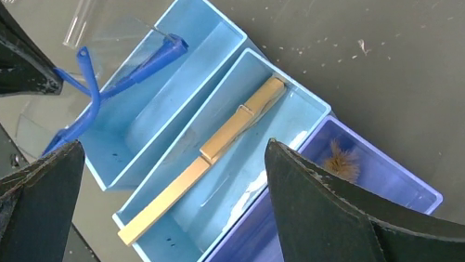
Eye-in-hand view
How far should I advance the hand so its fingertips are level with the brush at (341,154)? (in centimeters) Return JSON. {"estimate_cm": 5.8}
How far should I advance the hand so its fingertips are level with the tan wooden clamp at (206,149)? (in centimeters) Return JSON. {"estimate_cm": 7.2}
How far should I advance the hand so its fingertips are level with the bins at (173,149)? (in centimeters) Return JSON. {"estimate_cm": 7.0}
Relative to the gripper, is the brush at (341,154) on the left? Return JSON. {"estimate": false}
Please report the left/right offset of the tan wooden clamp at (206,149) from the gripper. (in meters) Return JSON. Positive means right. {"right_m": 0.022}
